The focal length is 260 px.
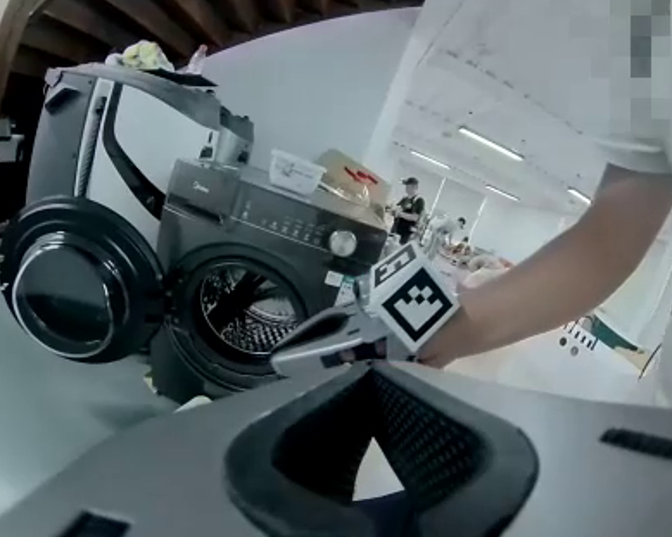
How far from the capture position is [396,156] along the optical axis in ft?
17.92

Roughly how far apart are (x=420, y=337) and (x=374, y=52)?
7.186ft

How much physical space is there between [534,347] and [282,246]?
297.8 cm

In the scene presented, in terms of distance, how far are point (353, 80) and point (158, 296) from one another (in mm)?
1909

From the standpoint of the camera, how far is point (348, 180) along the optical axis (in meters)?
1.36

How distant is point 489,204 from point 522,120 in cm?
392.7

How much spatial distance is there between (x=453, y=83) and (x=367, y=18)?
133.5 cm

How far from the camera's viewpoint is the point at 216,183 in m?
0.60

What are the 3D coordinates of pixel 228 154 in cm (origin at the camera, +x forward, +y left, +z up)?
(142.4, 65.6, 66.4)

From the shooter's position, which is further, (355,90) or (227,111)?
(355,90)

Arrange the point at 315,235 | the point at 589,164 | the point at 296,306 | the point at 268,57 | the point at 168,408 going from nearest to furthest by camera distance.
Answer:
the point at 315,235
the point at 296,306
the point at 168,408
the point at 268,57
the point at 589,164

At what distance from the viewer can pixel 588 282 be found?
0.21 m

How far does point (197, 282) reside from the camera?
697mm

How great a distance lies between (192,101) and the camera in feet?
2.46

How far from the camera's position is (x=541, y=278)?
0.769 ft

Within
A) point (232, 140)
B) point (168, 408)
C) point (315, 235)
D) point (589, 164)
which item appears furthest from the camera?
point (589, 164)

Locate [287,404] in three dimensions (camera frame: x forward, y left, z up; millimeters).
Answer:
(84, 16, -46)

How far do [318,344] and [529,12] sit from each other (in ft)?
7.71

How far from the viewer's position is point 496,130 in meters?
2.80

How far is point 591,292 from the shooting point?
21.2 centimetres

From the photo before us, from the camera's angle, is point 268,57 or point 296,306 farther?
point 268,57

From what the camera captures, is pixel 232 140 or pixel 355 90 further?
pixel 355 90

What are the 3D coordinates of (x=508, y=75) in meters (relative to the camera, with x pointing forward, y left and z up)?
(1.722, -1.619, 1.790)
